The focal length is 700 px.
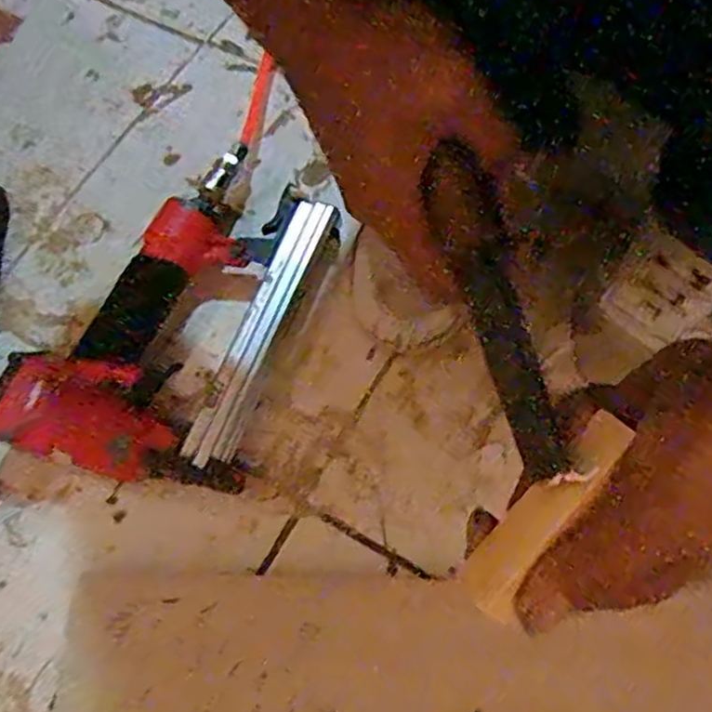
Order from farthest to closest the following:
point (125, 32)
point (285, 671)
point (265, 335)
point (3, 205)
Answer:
point (125, 32), point (3, 205), point (265, 335), point (285, 671)

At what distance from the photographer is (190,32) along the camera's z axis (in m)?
0.62

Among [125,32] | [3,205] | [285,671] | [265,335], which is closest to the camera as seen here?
[285,671]

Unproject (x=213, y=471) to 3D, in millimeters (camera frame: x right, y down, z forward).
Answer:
(-92, 75, 461)

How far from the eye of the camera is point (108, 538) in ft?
1.51

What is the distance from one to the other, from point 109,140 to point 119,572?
34.2 centimetres

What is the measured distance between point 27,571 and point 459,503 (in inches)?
10.94

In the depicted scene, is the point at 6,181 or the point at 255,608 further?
the point at 6,181

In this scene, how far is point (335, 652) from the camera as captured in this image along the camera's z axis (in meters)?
0.41

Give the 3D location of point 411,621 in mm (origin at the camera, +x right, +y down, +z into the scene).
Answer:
(34, 158, 419)

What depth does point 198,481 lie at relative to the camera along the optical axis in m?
0.46

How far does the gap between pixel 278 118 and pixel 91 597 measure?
380mm

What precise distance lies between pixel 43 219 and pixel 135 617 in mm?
310

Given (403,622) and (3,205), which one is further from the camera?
(3,205)

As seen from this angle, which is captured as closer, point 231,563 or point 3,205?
point 231,563

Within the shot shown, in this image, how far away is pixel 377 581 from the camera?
1.417ft

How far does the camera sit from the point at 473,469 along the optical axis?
45.2 centimetres

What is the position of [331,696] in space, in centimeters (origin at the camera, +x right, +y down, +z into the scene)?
(-1.3, 19.4, 40.3)

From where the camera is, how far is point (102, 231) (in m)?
0.55

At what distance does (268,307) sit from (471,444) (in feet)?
0.54

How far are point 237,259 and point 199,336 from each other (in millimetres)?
62

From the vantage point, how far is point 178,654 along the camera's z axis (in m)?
0.42

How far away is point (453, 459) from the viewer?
0.46m
